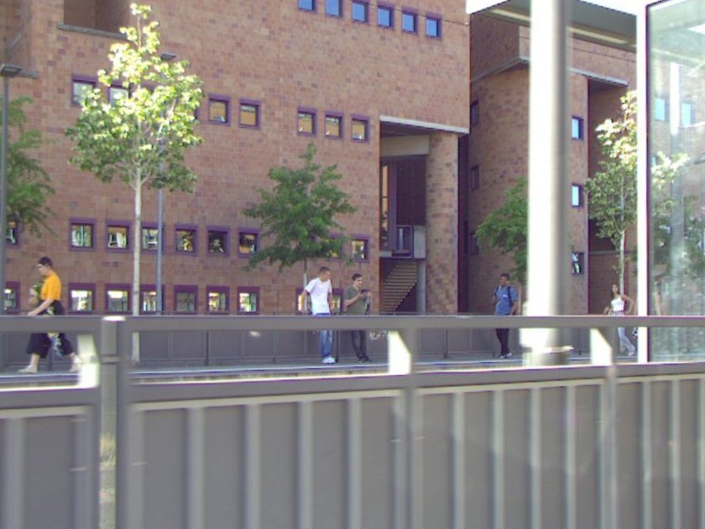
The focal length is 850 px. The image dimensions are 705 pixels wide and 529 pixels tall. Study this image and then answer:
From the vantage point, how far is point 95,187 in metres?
26.7

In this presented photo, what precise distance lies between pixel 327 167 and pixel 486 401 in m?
16.5

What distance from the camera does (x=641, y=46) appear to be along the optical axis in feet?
13.4

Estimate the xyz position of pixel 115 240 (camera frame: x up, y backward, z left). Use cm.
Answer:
(75, -2709, 774)

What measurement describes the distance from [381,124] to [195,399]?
85.9 ft

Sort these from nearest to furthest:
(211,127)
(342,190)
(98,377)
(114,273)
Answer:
(98,377) → (114,273) → (211,127) → (342,190)

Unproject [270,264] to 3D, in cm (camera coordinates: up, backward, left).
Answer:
(1, -3043, 299)

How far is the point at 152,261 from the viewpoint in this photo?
27.8 meters

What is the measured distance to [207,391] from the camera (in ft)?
38.3

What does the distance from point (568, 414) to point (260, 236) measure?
21.2 meters

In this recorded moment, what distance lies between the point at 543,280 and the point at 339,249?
999 inches

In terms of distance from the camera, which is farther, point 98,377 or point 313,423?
point 98,377

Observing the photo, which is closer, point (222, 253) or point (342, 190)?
point (222, 253)

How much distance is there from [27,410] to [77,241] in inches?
712

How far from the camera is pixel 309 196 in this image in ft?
92.5

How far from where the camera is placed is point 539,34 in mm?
2513

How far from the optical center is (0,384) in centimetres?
1055

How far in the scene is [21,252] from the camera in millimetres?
25302

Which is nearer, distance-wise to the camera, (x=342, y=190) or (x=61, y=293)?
(x=61, y=293)

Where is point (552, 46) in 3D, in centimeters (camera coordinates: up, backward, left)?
(60, -253, -56)

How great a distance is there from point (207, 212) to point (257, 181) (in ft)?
10.5

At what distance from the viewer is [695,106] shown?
2048 inches

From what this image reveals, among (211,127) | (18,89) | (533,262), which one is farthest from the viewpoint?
(211,127)
